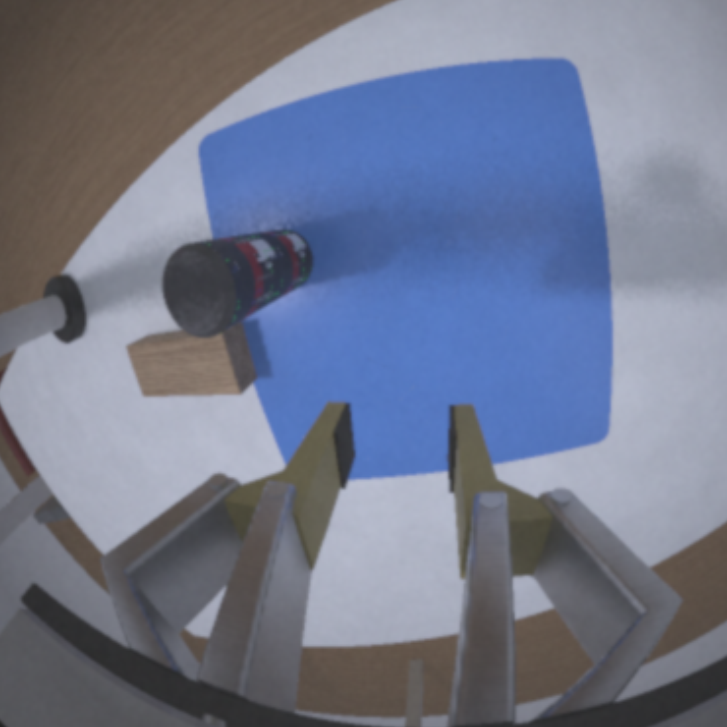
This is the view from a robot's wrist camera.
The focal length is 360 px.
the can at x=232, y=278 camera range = 17.6 centimeters
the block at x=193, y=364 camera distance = 31.9 centimeters
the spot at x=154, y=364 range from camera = 33.1 centimeters
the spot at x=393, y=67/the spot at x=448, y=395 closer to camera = the spot at x=393, y=67
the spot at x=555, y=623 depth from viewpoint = 159.9 centimeters
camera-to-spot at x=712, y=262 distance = 22.0 centimeters
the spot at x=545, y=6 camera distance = 16.8 centimeters
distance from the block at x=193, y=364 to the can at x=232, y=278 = 17.6 centimeters
